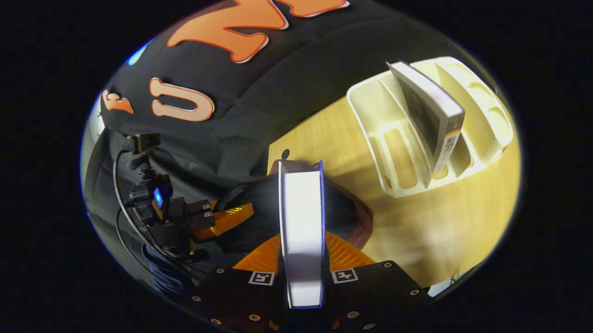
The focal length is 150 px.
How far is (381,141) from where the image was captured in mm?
356

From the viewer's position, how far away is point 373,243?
301 mm

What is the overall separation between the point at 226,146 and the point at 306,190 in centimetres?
77.0

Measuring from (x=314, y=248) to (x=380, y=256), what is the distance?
12.29 inches

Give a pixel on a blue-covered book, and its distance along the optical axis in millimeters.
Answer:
(302,222), 108 millimeters

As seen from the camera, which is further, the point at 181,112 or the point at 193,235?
the point at 181,112

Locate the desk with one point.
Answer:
(431, 231)

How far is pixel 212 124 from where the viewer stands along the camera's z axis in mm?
554

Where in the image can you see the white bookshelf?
(394, 152)

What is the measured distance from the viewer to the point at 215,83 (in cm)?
31.8

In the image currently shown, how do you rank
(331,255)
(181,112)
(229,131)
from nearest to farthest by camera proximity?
(331,255), (181,112), (229,131)

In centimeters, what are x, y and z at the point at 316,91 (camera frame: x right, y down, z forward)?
(6.3, -30.5, 43.6)

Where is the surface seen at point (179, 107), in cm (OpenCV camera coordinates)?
(-44.4, -27.3, 37.7)

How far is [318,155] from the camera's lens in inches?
21.12

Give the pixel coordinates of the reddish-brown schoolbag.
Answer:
(356, 217)

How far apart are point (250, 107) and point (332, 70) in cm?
31.3

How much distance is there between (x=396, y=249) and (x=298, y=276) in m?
0.304

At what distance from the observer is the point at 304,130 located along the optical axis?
62.9cm

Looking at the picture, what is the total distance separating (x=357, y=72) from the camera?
1.125 feet

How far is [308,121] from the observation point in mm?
613

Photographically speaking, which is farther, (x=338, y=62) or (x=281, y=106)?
(x=281, y=106)
